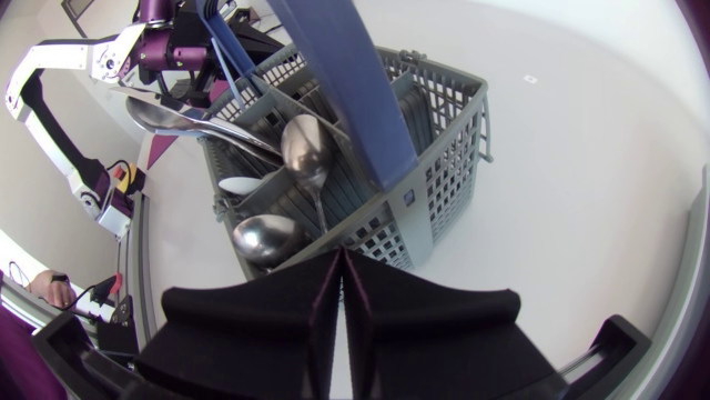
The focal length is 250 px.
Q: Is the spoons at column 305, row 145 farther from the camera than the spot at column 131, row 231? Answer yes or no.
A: No.
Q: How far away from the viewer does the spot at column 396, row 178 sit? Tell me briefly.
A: Roughly 8.7 cm from the viewpoint.
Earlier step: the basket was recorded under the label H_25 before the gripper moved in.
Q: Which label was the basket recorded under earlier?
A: H_25
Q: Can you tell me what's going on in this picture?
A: A dark gripper is positioned at a grey basket holding metal spoons and other utensils on a white table, with a white and black robot arm on the left and part of a person's hand in view.
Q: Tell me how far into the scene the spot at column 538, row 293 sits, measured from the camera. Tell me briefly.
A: About 13.5 cm from the camera.
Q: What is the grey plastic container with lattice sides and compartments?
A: A cutlery basket
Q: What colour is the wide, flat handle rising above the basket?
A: The handle is blue.
